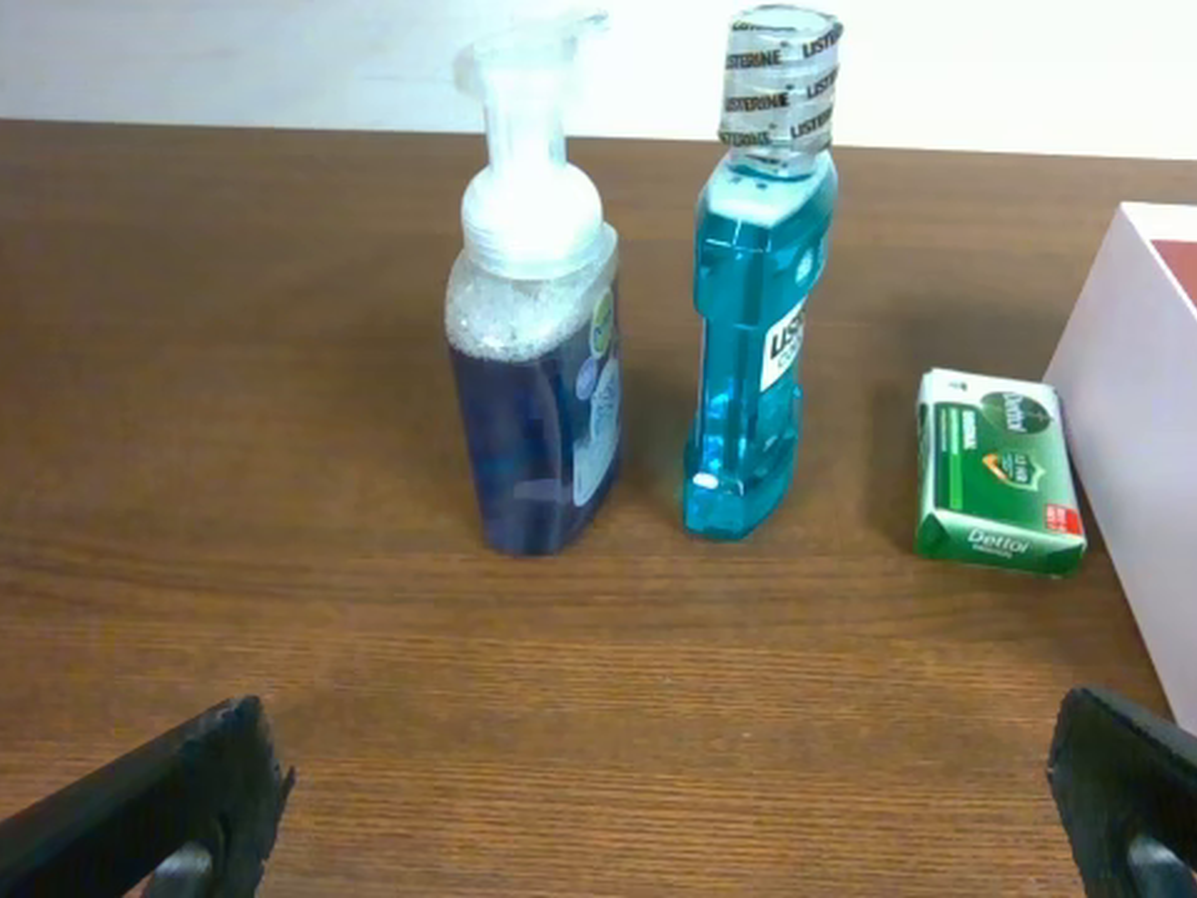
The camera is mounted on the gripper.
the green carton width, estimated (millimeters) = 54
